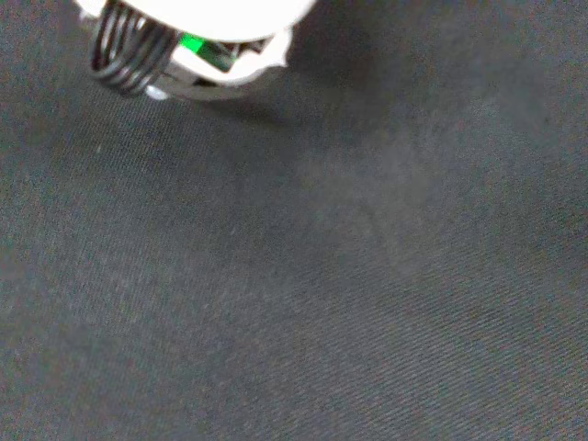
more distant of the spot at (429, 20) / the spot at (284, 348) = spot at (429, 20)
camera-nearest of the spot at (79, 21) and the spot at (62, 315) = spot at (62, 315)
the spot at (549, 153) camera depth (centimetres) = 14.0
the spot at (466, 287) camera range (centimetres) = 12.5
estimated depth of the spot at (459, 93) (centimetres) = 14.2
